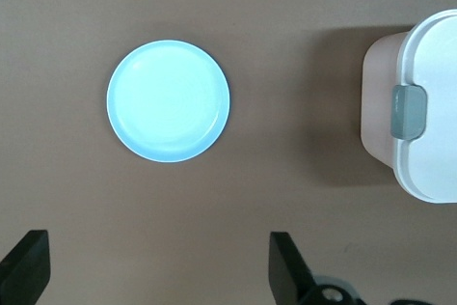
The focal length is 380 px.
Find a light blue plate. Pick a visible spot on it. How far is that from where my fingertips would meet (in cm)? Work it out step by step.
Where the fingertips would meet: pixel (158, 252), depth ≈ 16.4 cm
Light blue plate: pixel (167, 100), depth ≈ 57.2 cm
Ahead = object depth - fingertip depth = 57.2 - 16.4 = 40.8 cm
Right of the fingertips ≈ -1.3 cm
Down from the fingertips ≈ -7.8 cm
Distance = √(ahead² + right² + down²) = √(40.8² + (-1.3)² + (-7.8)²) = 41.6 cm
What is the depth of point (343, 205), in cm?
61.9
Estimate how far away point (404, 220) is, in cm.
62.8
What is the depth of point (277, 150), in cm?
60.0
